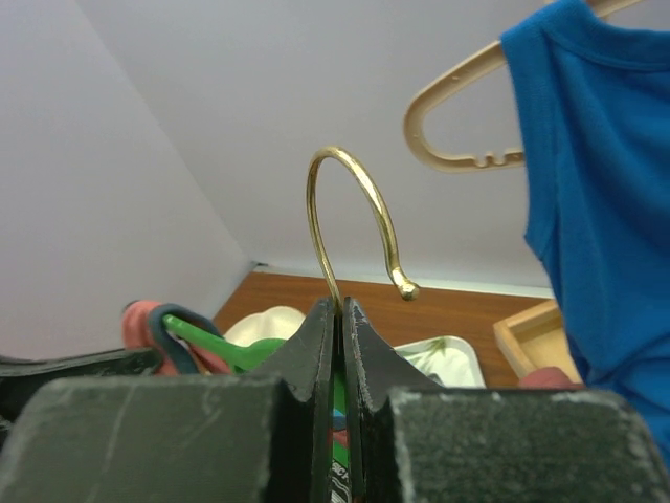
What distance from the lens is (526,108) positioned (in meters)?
0.290

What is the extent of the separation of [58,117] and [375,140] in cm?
54.2

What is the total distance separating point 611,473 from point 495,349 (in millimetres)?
641

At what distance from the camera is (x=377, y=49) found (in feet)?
1.802

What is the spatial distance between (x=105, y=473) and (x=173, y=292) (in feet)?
3.085

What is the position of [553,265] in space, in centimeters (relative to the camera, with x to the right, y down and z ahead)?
(18.7, 0.7, 36.6)

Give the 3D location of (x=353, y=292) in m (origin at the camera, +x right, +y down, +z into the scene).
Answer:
(0.020, 0.071, 0.838)

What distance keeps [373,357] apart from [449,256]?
0.685m

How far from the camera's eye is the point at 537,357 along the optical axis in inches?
22.62

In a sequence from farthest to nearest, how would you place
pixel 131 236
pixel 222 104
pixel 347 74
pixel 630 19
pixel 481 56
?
pixel 131 236 > pixel 222 104 > pixel 347 74 > pixel 630 19 > pixel 481 56

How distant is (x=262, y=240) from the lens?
989 mm

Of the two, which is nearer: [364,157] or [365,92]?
[365,92]

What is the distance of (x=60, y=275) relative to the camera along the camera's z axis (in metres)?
0.707

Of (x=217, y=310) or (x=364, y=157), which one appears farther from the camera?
(x=217, y=310)

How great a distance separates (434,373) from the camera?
620mm

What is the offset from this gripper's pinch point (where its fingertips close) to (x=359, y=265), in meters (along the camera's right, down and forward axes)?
(0.036, -0.001, 0.730)

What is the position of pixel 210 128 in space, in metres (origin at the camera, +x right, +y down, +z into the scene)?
(-0.258, -0.252, 0.797)

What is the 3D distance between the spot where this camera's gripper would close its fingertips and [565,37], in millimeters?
234

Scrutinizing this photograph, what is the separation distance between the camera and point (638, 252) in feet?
1.076

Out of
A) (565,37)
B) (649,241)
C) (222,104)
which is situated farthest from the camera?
(222,104)

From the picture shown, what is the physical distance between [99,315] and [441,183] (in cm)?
66.2

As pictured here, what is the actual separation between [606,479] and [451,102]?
23.08 inches

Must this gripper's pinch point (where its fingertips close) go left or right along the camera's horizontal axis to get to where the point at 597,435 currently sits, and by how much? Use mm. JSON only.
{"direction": "right", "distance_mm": 21}

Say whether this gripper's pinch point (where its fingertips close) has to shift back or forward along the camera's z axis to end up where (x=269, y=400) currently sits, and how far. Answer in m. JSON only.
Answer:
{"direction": "back", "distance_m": 0.113}

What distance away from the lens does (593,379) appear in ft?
1.293

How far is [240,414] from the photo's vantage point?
0.106 feet

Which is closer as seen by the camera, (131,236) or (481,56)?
(481,56)
